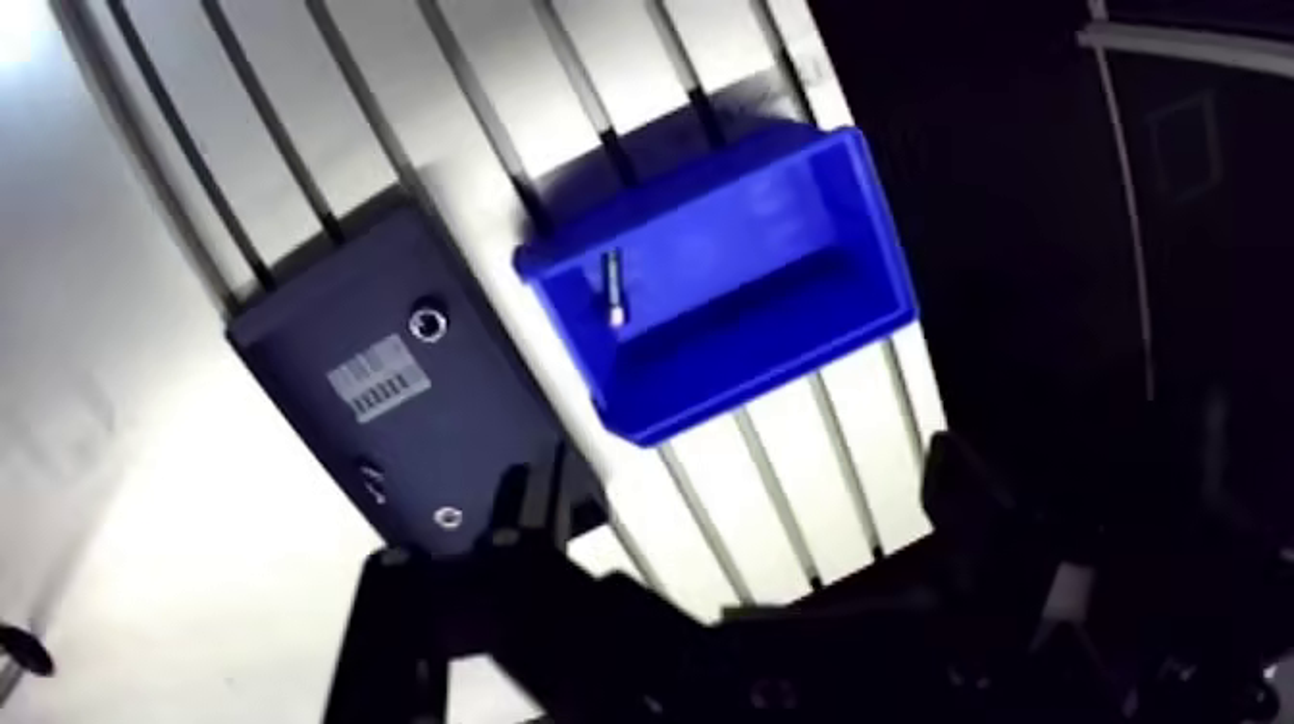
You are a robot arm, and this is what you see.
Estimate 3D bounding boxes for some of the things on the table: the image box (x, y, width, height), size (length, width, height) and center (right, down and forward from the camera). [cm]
- blue plastic bin: [514, 123, 403, 324]; [16.6, 10.8, 7.4]; [3.4, -4.4, 36.2] cm

